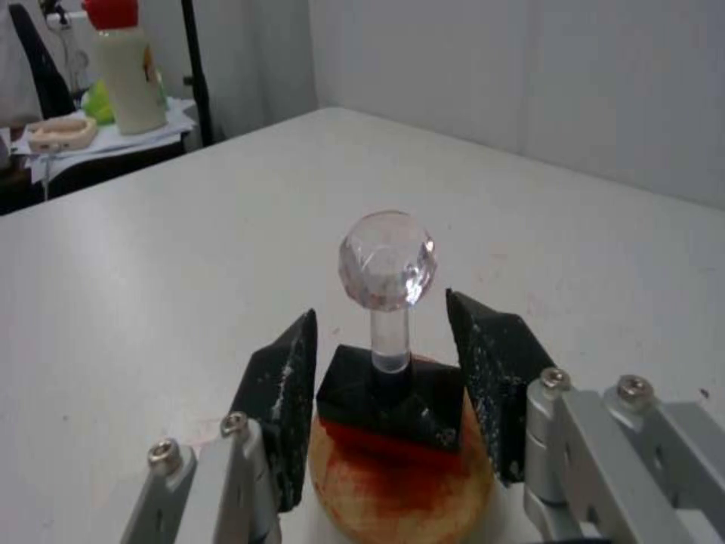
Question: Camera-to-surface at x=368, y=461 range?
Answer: 13.7 centimeters

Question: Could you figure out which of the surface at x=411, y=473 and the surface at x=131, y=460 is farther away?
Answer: the surface at x=131, y=460

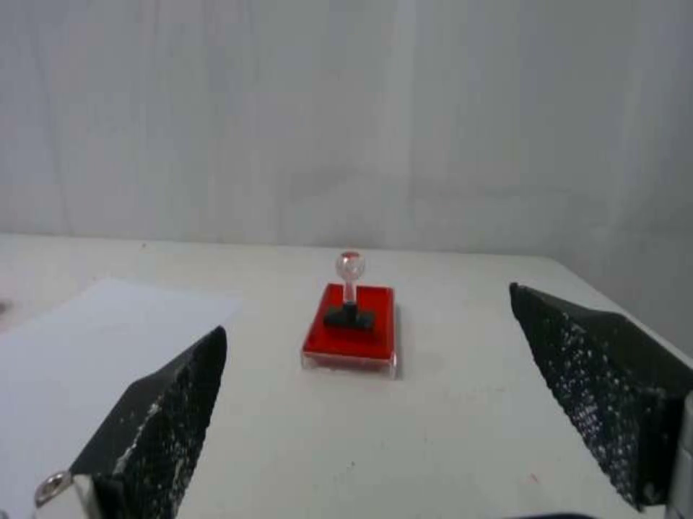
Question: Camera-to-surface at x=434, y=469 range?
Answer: 25.3 centimeters

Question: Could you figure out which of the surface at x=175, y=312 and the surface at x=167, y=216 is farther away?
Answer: the surface at x=167, y=216

